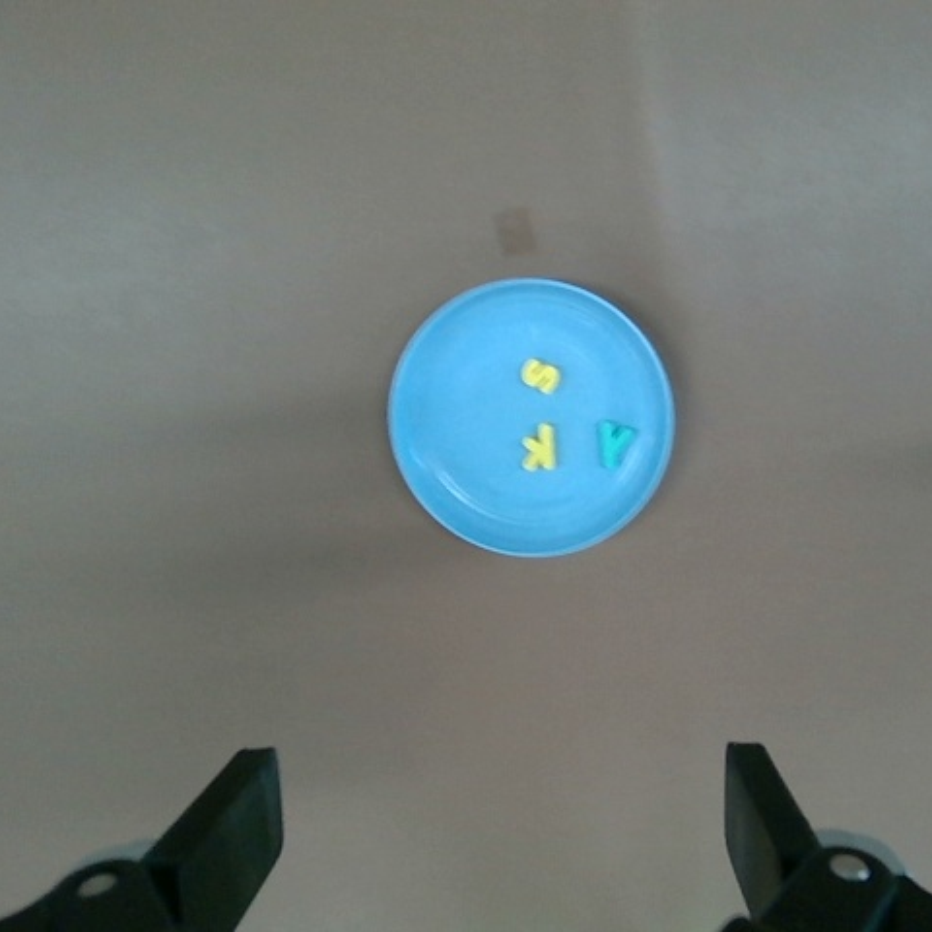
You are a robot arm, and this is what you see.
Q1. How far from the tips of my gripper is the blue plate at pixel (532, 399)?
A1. The distance from the fingertips to the blue plate at pixel (532, 399) is 0.396 m.

